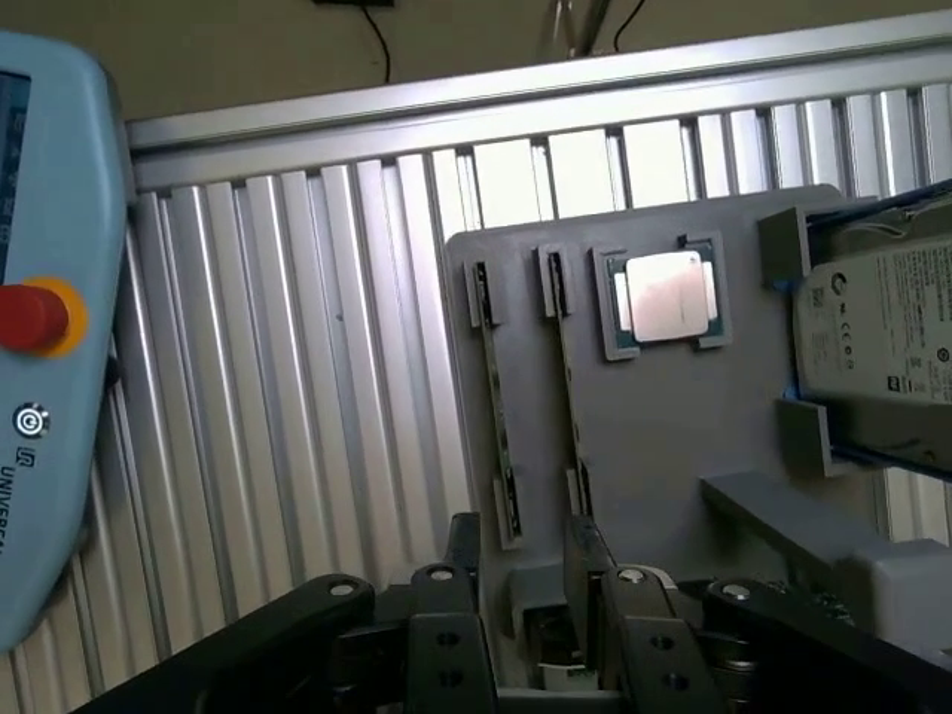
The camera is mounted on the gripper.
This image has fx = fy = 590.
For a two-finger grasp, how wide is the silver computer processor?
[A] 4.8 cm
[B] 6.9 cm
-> [A] 4.8 cm
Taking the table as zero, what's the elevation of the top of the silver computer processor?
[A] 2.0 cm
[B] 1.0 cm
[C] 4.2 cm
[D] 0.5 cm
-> [A] 2.0 cm
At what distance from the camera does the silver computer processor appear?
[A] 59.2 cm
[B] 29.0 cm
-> [B] 29.0 cm
